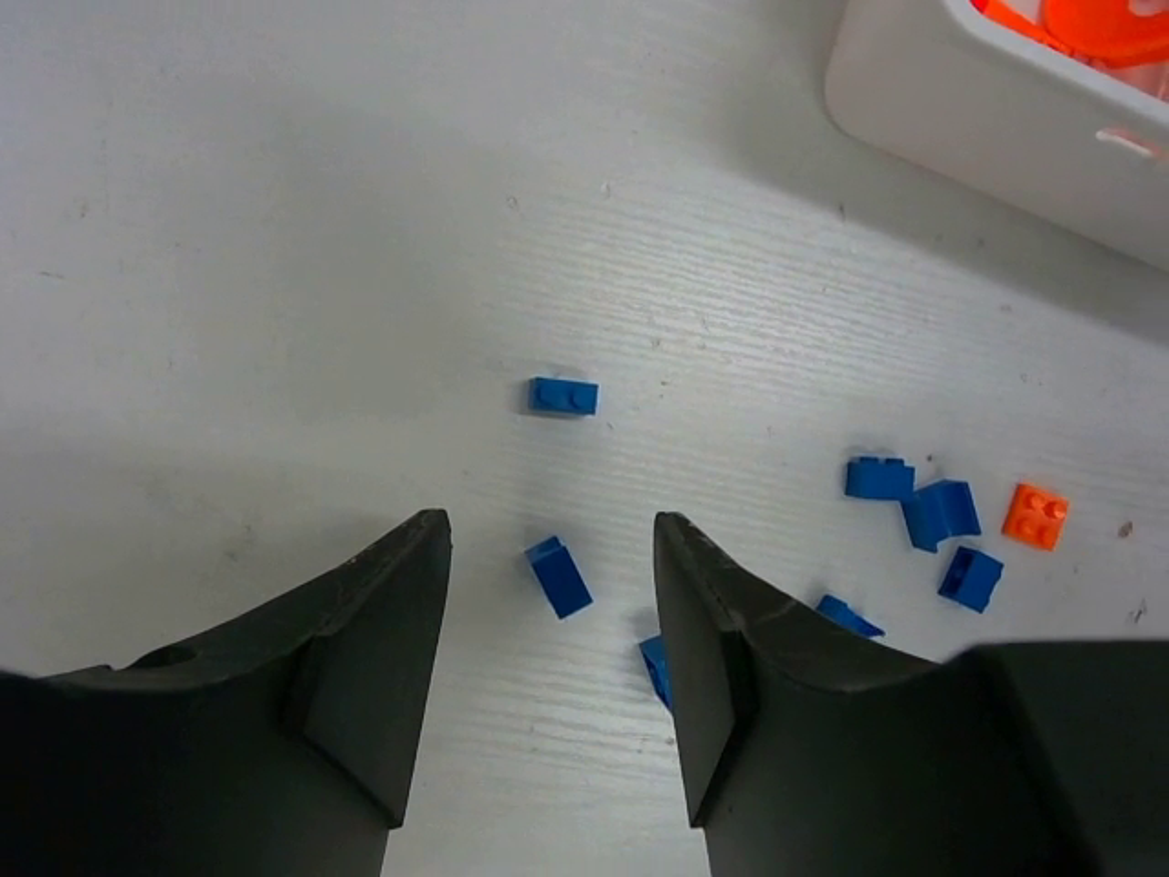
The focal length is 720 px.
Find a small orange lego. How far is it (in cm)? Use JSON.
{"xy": [1036, 516], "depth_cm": 20.7}
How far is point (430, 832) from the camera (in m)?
0.183
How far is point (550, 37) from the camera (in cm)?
17.9
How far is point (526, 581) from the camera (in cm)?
18.4
